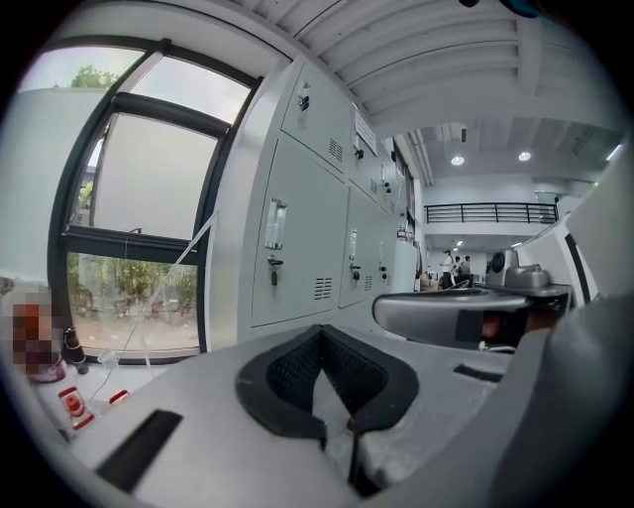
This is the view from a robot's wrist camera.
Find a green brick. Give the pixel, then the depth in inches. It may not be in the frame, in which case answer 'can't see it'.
can't see it
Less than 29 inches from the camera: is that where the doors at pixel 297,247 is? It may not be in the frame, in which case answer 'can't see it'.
Yes.
